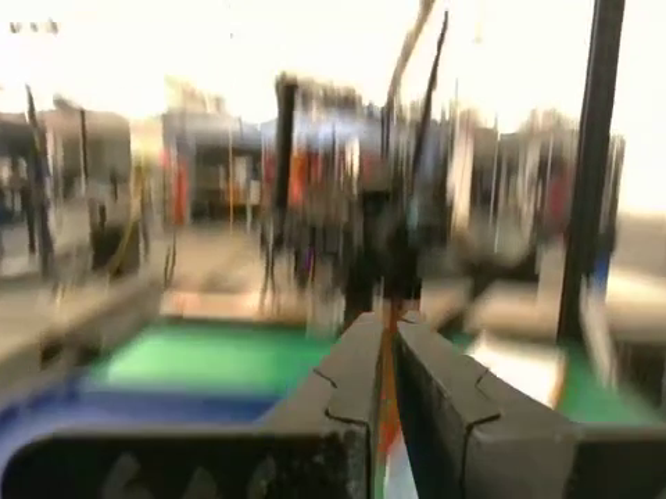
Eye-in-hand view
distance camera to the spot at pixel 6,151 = 3.66 m
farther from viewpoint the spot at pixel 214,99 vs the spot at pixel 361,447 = the spot at pixel 214,99
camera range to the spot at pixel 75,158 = 3.72 m
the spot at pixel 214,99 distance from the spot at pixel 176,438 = 3.88 m
